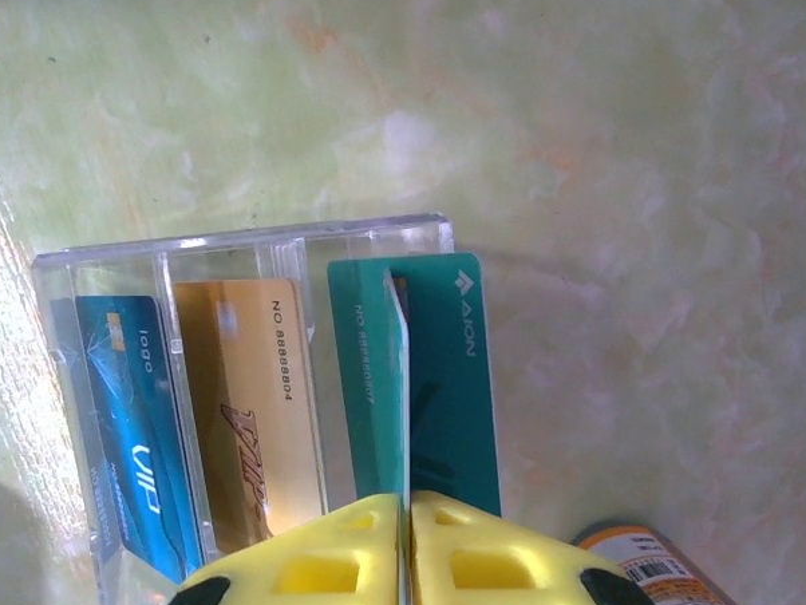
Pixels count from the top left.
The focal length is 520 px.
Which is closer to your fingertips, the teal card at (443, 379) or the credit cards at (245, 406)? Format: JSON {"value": "teal card"}
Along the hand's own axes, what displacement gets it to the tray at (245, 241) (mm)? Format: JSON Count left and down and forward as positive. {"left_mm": 37, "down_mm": -35, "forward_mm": 51}
